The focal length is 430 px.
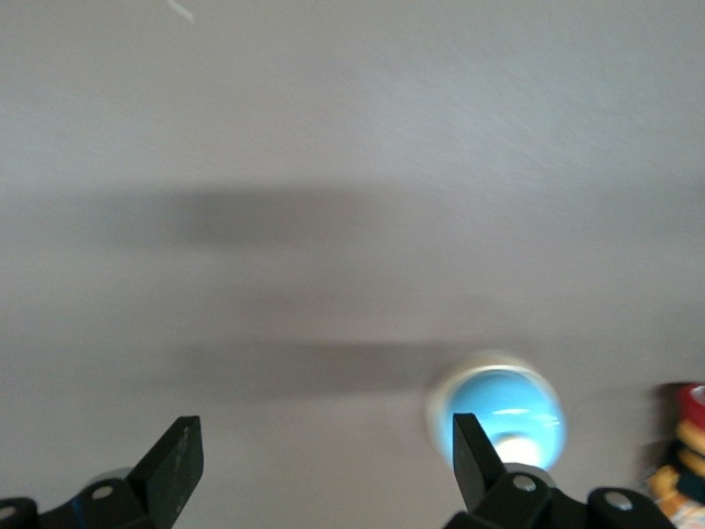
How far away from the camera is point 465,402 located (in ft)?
0.689

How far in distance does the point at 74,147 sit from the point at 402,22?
0.561 ft

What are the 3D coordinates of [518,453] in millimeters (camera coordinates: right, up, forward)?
(76, -88, 198)

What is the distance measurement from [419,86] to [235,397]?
188 mm

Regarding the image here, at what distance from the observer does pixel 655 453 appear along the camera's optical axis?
9.23 inches

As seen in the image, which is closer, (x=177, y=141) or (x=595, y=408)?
(x=177, y=141)

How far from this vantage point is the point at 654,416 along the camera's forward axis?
230 millimetres

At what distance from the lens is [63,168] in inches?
8.37

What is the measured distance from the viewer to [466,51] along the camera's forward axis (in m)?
0.196

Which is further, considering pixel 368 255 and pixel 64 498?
pixel 64 498

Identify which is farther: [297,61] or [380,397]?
[380,397]

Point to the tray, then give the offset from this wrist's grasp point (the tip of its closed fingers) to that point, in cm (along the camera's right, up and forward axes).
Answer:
(328,456), offset (-0.4, -4.9, 7.8)

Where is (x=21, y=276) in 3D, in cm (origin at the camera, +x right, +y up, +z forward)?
(-17.8, -0.5, 22.5)

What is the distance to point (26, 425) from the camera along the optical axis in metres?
0.243

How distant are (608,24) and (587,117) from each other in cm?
4.1

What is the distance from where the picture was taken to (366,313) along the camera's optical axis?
0.224 metres

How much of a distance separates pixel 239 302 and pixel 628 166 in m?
0.205

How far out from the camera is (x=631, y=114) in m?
0.200
